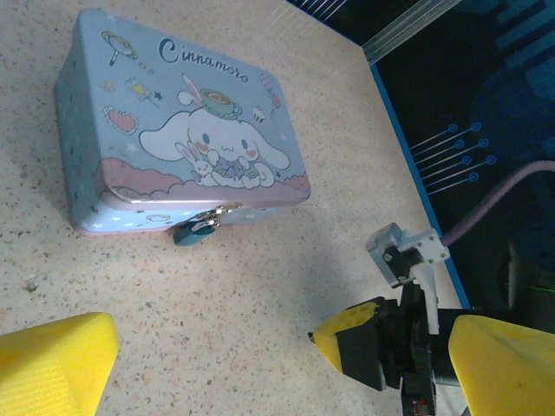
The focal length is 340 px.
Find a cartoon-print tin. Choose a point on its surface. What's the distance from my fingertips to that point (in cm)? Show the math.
Where the fingertips would meet: at (282, 331), depth ≈ 9.3 cm
Cartoon-print tin: at (176, 129), depth ≈ 21.6 cm
Forward = object depth − fingertip depth = 21.6 − 9.3 = 12.3 cm
Right of the fingertips ≈ -6.6 cm
Down from the fingertips ≈ -8.4 cm
Straight-line distance = √(forward² + right² + down²) = √(12.3² + (-6.6)² + (-8.4)²) = 16.3 cm
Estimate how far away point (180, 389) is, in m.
0.235
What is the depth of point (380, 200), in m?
0.548
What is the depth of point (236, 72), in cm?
28.0
